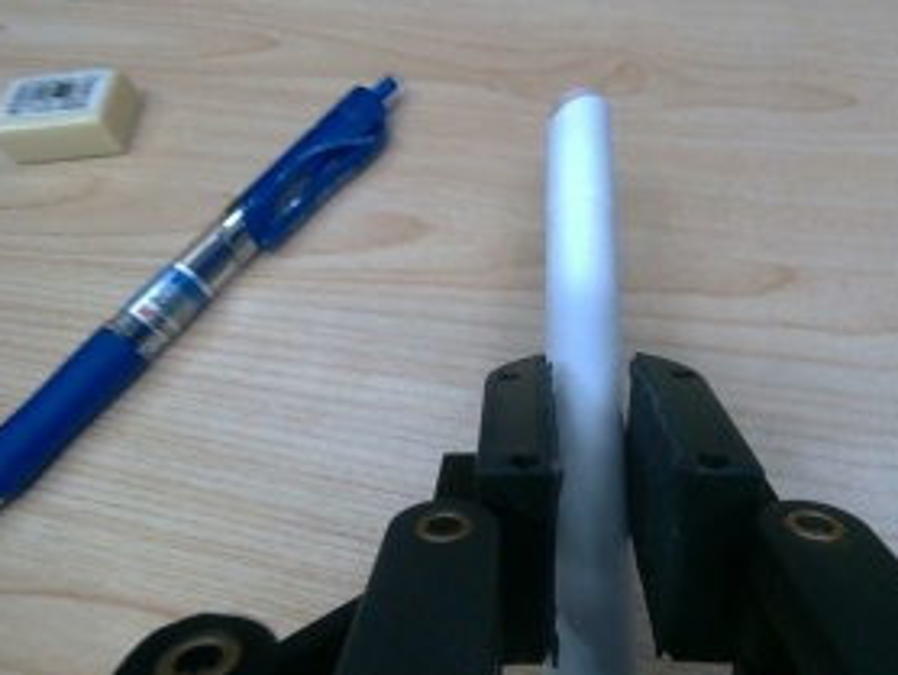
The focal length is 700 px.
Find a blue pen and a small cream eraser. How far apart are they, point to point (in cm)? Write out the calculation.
Blue pen: at (340, 143), depth ≈ 17.2 cm
Small cream eraser: at (66, 114), depth ≈ 18.2 cm
Difference across the image ≈ 7.5 cm
Depth difference = 18.2 - 17.2 = 1.0 cm
Total distance = sqrt(difference across the image^2 + depth difference^2) = sqrt(7.5^2 + 1.0^2) = 7.6 cm
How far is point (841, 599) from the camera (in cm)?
6.0
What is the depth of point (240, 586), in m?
0.129
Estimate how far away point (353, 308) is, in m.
0.158
